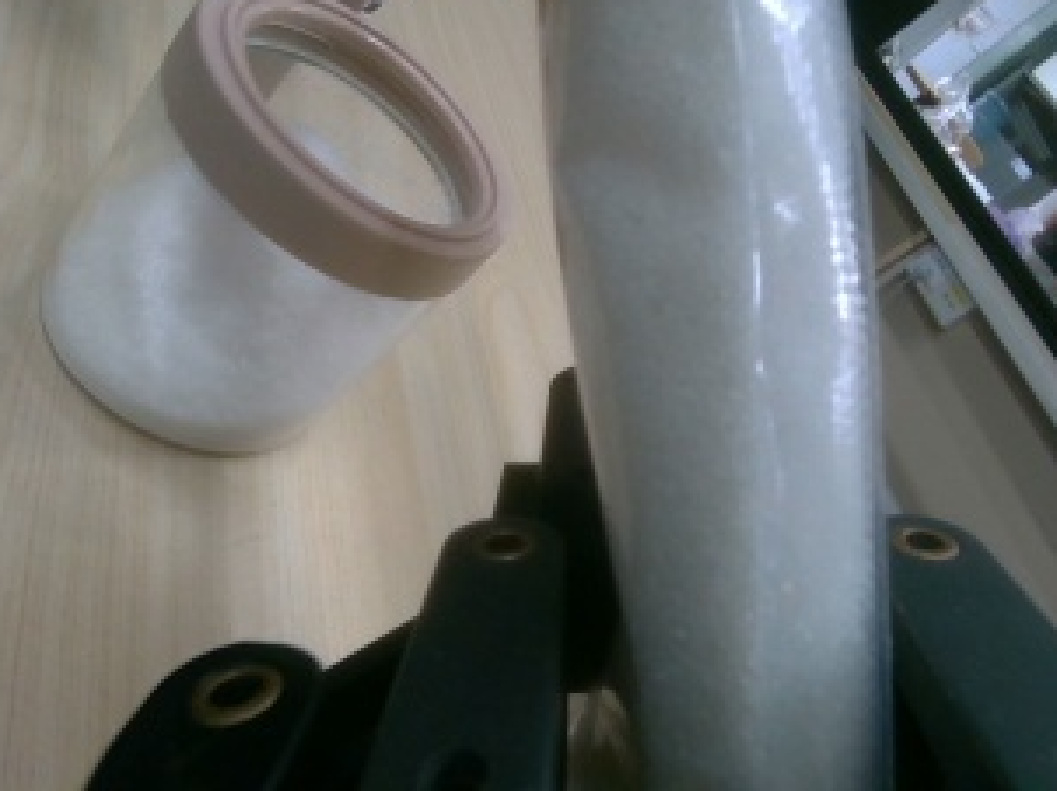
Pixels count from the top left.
Along the viewing direction, how far away is the jar at column 285, row 215?
Answer: 14.5cm
How far does the jar at column 285, row 215 extend at its longest?
Answer: 11.3cm
